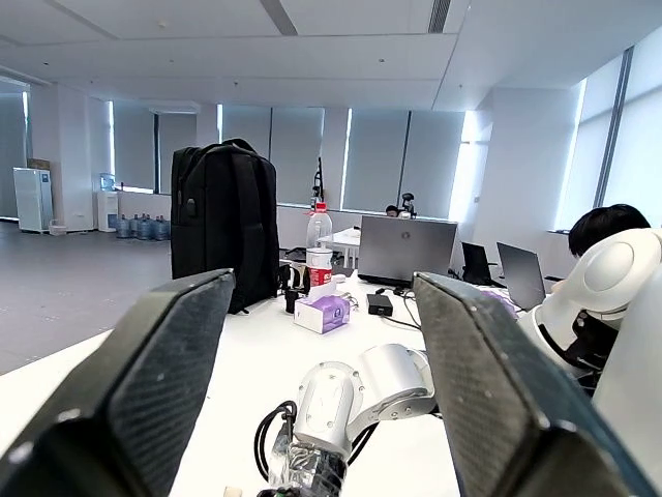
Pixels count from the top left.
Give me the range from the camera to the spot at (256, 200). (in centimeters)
77.2 centimeters
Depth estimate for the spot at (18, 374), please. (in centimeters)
47.4 centimeters
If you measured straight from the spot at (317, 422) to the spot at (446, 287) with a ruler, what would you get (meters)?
0.217 meters
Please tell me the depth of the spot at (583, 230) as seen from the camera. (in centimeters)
93.6 centimeters
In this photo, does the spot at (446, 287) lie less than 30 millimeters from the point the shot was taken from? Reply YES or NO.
NO
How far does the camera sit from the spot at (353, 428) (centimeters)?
25.9 centimeters
